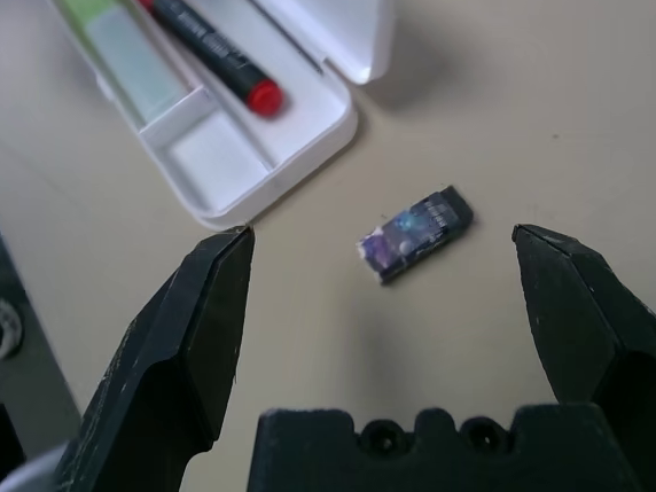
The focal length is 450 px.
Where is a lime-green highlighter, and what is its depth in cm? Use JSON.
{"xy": [147, 79], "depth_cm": 22.8}
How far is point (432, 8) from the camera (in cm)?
21.7
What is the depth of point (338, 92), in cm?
19.8
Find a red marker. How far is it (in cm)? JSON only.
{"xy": [249, 84], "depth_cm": 20.0}
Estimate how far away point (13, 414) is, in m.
0.358
